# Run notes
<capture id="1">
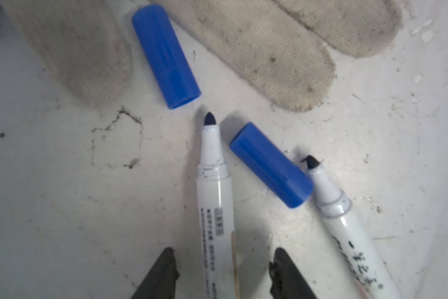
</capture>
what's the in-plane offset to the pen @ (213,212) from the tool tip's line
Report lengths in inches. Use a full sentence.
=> In the wrist camera view, aligning the jaws with the pen @ (213,212) takes a move of 0.2 inches to the left and 0.9 inches up.
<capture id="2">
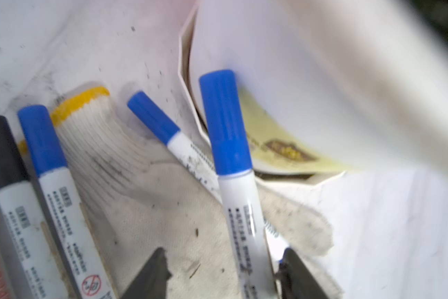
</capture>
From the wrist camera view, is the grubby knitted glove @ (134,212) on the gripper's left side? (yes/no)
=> Yes
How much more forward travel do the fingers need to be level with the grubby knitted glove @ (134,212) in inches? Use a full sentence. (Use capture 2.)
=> The approach depth from the fingertips to the grubby knitted glove @ (134,212) is about 1.6 inches.
